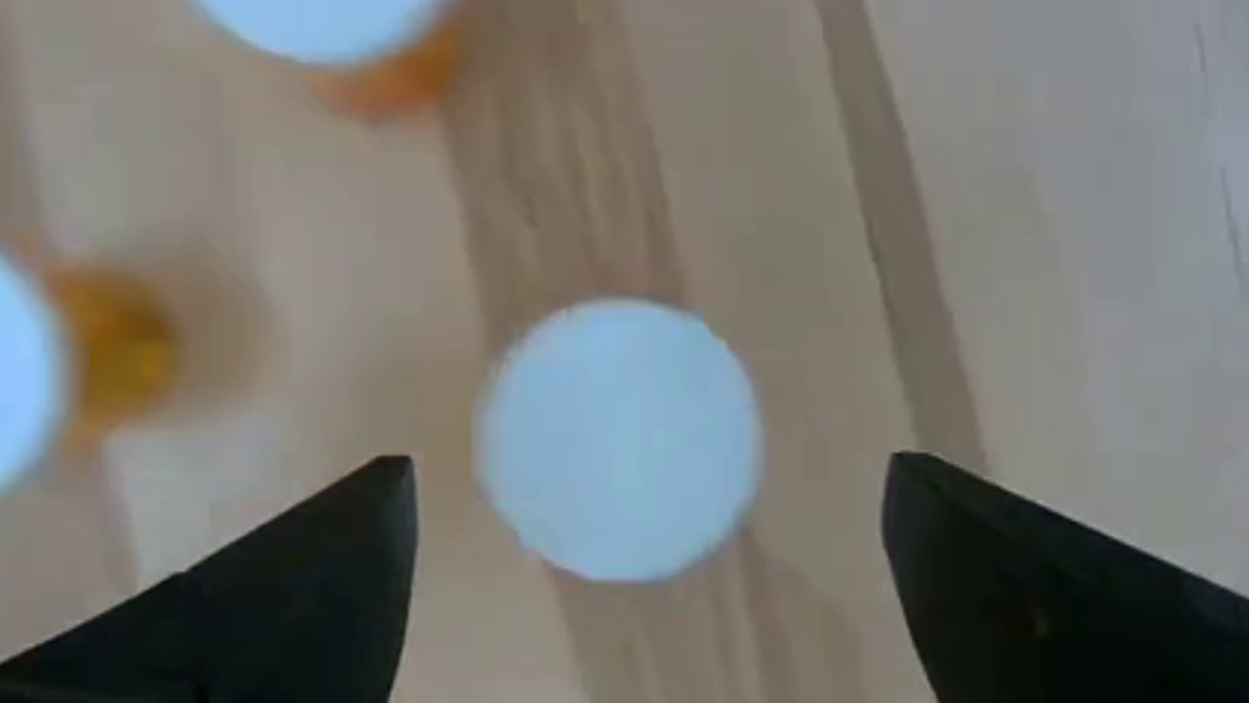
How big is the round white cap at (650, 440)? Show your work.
True size: about 4.5 cm
Edges: (478, 440), (761, 440)
Apparent size = 761 - 478 = 283 px
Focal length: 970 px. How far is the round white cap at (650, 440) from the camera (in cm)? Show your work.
Depth = focal length * true size / apparent size = 970 * 4.5 / 283 = 15.4 cm
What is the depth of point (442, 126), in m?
0.215
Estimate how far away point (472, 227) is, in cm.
21.6
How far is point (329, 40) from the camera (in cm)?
14.8
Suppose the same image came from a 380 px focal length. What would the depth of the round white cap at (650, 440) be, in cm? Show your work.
Depth = focal length * true size / apparent size = 380 * 4.5 / 283 = 6.0 cm
